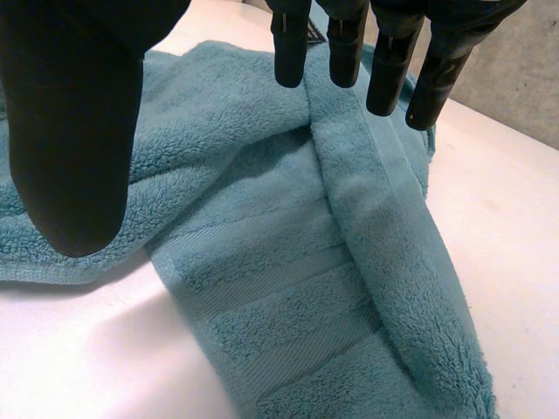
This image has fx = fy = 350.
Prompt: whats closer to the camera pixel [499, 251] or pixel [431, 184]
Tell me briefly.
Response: Of pixel [499, 251] and pixel [431, 184], the lower depth value goes to pixel [499, 251].

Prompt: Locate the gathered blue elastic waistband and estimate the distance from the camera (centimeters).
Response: I can't tell, because I don't see any gathered blue elastic waistband.

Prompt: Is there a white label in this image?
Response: No

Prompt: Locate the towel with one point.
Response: [289, 289]

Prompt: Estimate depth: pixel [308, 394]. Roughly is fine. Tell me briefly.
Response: The distance from the camera to pixel [308, 394] is 13 centimeters.

